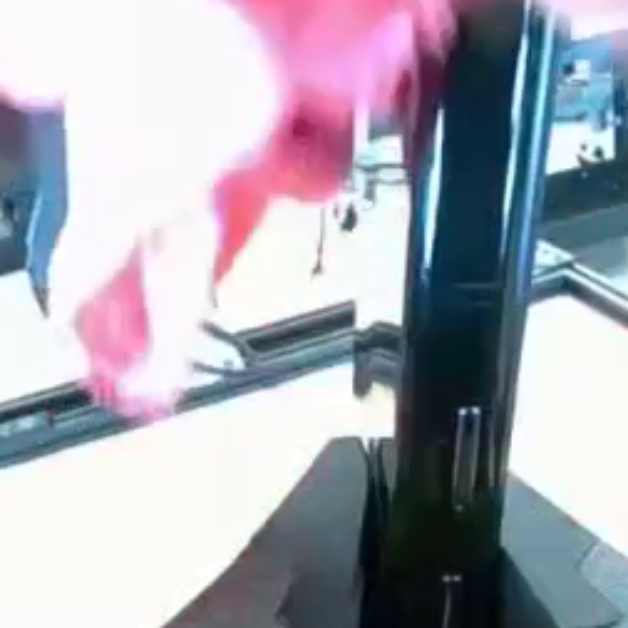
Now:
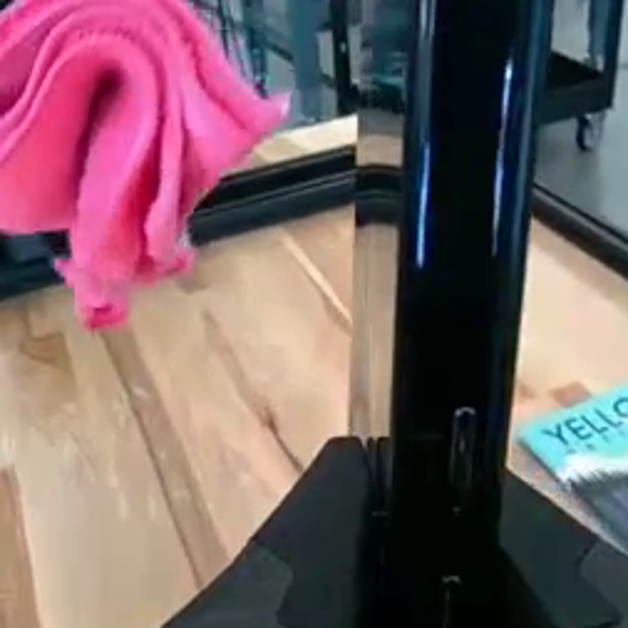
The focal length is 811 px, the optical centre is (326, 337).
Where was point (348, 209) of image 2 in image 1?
hidden
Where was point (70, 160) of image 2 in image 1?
moved
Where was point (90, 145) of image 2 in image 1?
moved
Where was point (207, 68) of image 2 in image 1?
moved
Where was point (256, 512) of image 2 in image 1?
out of view
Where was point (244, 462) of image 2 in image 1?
hidden
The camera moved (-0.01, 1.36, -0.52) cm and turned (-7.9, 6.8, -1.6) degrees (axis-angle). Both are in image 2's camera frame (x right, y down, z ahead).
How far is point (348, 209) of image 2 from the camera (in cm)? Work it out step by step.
In image 1: hidden, so can't triangulate
Estimated depth ≈ 68.0 cm
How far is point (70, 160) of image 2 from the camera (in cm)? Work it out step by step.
In image 1: it moved, so can't triangulate
Estimated depth ≈ 20.2 cm
